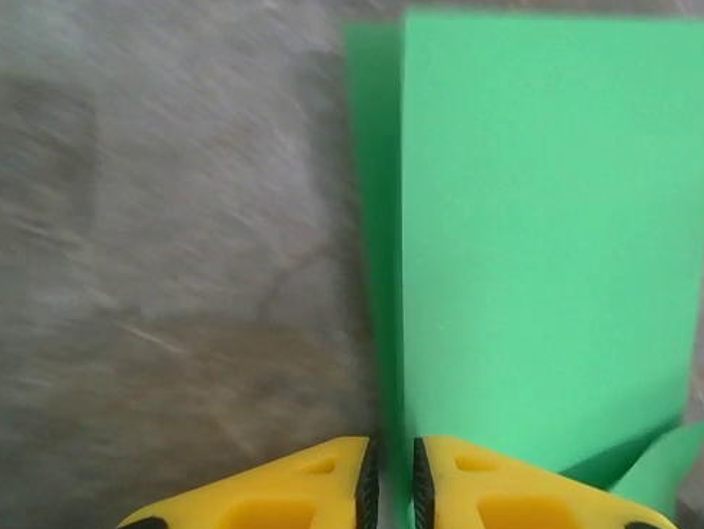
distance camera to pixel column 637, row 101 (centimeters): 11.8
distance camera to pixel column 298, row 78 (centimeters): 8.0
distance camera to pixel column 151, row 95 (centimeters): 7.0
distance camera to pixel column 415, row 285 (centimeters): 9.3
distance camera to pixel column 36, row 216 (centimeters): 6.6
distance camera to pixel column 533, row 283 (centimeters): 10.8
